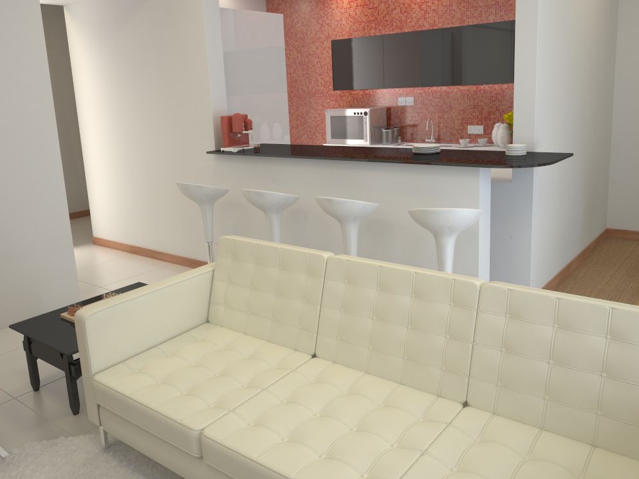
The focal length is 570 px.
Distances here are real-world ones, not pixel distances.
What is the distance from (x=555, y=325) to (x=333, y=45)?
6043 mm

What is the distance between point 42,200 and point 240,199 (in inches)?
63.7

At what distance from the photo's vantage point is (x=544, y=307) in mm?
2161

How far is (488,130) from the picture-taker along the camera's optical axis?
6.75 metres

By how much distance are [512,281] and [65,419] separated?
318 centimetres

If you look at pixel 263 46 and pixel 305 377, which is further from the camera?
pixel 263 46

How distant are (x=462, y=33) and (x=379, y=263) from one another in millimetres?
4606

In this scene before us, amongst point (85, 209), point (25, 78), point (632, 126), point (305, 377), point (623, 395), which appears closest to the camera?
point (623, 395)

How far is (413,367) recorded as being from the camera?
248 centimetres

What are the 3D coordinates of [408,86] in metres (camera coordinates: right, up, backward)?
(1.10, 1.88, -6.87)

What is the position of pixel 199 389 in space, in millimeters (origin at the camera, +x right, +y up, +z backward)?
(-532, -665, -2584)

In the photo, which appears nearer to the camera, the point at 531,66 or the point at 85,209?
the point at 531,66

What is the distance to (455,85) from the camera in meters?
6.51

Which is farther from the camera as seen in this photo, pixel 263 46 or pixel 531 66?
pixel 263 46

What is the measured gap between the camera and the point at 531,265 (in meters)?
4.28

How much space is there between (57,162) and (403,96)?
4393mm

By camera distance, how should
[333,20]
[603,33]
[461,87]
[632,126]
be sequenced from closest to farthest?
[603,33], [632,126], [461,87], [333,20]

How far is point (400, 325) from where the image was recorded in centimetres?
254

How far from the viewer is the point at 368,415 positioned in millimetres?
2315

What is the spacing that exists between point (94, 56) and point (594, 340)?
227 inches

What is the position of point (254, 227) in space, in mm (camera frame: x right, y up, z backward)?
(-583, 111, -5122)

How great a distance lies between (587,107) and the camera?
507cm

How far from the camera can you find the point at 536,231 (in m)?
4.27
